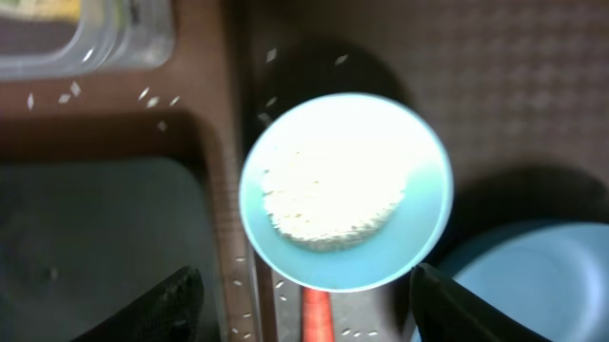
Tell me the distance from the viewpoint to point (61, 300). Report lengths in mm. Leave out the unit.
236

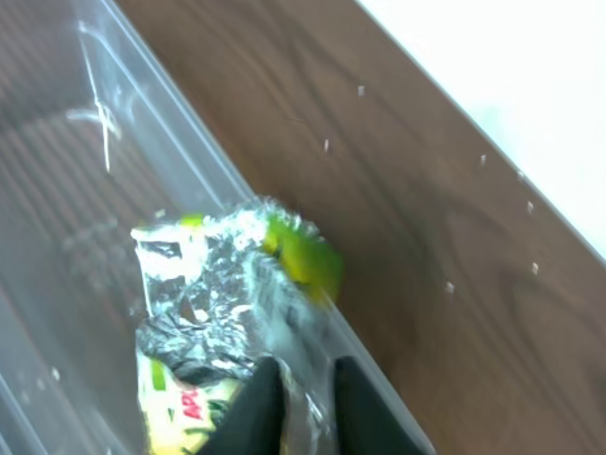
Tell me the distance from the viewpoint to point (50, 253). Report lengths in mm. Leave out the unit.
258

